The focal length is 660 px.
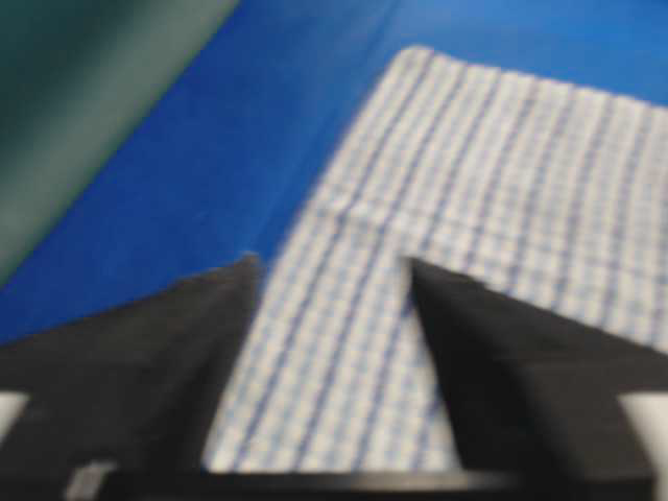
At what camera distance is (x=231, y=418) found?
31.1cm

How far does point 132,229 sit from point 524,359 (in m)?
0.307

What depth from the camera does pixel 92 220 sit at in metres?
0.389

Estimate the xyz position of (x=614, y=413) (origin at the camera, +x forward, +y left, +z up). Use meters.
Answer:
(0.087, -0.039, -0.022)

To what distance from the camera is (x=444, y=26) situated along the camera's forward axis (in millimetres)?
505

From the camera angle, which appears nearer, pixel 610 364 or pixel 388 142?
pixel 610 364

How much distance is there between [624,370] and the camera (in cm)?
9.1

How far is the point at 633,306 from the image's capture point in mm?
342

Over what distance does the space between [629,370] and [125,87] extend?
1.401 feet

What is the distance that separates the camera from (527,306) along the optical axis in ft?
0.387

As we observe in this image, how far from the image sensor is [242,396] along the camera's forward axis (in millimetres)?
318

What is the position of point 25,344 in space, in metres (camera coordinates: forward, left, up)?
(0.103, 0.046, -0.015)

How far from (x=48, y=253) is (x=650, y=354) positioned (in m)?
0.344

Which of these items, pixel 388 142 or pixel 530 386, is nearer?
pixel 530 386

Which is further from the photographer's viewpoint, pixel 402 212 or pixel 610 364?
pixel 402 212

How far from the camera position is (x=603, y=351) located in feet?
0.317

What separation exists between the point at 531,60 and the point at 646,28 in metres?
0.103

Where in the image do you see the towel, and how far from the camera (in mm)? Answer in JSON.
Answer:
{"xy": [501, 177], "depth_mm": 402}
